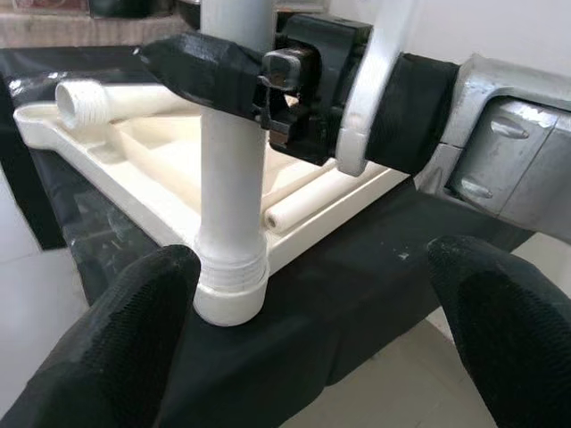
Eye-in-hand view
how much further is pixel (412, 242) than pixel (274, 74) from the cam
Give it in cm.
22.0 centimetres, approximately.
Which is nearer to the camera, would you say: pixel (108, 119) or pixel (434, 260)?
Pixel (434, 260).
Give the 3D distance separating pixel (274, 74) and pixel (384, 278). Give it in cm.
The distance is about 22.2 centimetres.
